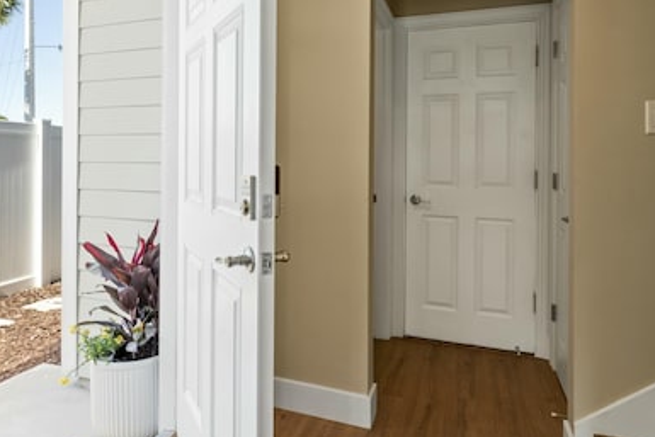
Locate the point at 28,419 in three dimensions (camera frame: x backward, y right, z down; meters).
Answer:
(-2.16, -1.37, 0.91)

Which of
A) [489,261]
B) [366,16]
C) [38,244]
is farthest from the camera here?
[38,244]

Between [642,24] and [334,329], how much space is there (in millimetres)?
1672

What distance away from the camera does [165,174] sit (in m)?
1.87

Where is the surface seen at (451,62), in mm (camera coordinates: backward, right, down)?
(-3105, 770, -997)

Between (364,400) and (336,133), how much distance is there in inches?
46.9

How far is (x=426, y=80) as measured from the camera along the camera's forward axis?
3.16 meters

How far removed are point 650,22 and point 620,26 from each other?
0.30 feet

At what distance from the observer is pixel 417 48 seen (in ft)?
10.4

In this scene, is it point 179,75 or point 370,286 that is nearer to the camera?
point 179,75

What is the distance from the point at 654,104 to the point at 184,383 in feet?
6.44

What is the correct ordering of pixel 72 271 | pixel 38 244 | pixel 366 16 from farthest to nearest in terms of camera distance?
pixel 38 244 → pixel 72 271 → pixel 366 16

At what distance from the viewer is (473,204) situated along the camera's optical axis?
316 cm

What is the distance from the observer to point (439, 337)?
10.8 feet

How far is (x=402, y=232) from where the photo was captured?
3.30m

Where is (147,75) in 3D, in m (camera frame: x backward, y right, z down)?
(-2.37, -0.93, -0.73)

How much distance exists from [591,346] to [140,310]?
1779mm

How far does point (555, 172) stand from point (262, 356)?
224 cm

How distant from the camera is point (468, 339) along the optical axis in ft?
10.5

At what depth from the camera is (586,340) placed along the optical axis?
1.92 metres

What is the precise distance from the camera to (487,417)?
7.66 feet

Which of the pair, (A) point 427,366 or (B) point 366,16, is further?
(A) point 427,366
